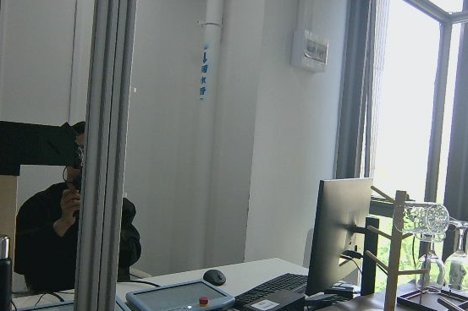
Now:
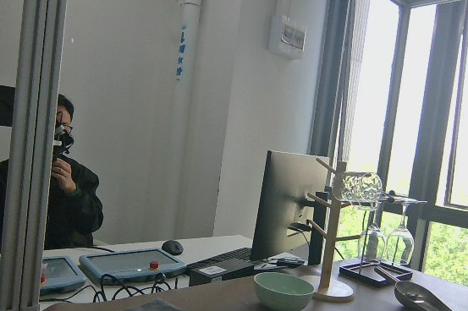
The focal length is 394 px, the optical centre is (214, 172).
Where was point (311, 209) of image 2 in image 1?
[361, 235]
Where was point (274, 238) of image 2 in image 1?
[327, 269]
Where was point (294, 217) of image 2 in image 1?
[345, 245]
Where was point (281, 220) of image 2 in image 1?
[333, 249]
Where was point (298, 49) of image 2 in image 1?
[321, 62]
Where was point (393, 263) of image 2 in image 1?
[450, 289]
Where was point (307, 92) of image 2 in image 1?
[331, 104]
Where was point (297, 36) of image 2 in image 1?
[319, 50]
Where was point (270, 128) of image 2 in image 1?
[296, 143]
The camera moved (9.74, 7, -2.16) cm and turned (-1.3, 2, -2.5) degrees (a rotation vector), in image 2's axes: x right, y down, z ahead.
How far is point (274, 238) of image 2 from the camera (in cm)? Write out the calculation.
Same point in image 1: (327, 269)
Lens distortion: small
Corrected for the turn = (327, 269) rotated by (1.3, -2, 2.5) degrees = (308, 263)
Shift in x = 308 - 274 = 34 px
Pixels from centre = 308 - 214 = 94 px
Depth = (focal length · move right - pixels from centre · move ahead) / shift = (394 · 9.74 - 94 · (-2.16)) / 34 = (3837.56 - (-203.04)) / 34 = 4040.6 / 34 = 118.8 cm
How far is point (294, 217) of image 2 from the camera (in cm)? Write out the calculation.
Same point in image 1: (345, 245)
Lens distortion: small
Corrected for the turn = (345, 245) rotated by (1.3, -2, 2.5) degrees = (326, 240)
Shift in x = 326 - 294 = 32 px
Pixels from centre = 326 - 214 = 112 px
Depth = (focal length · move right - pixels from centre · move ahead) / shift = (394 · 9.74 - 112 · (-2.16)) / 32 = (3837.56 - (-241.92)) / 32 = 4079.48 / 32 = 127.5 cm
